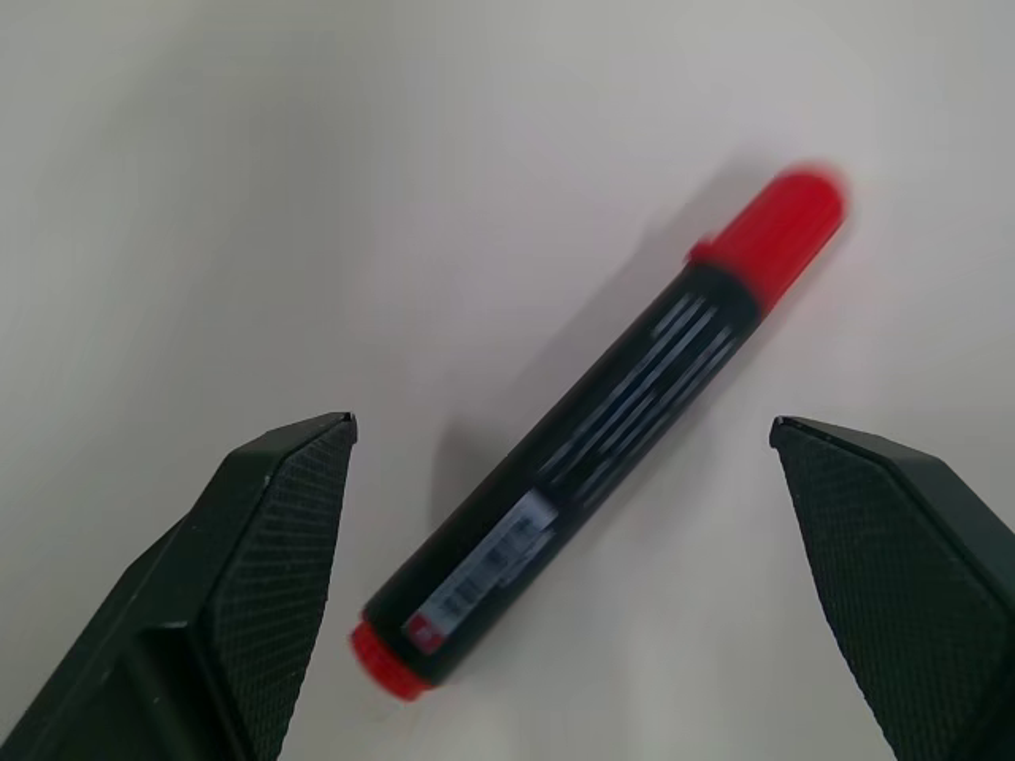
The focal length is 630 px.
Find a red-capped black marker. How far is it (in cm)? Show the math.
Location: (597, 420)
Edges: (373, 678), (826, 172)
Span in the image = sqrt((826 - 373)**2 + (678 - 172)**2) = 679 px
True span ~ 13.0 cm
Distance = focal length * true span / span in the image = 630 * 13.0 / 679 = 12.1 cm
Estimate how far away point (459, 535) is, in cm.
11.3
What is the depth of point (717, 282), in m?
0.12
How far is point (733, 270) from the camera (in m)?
0.12
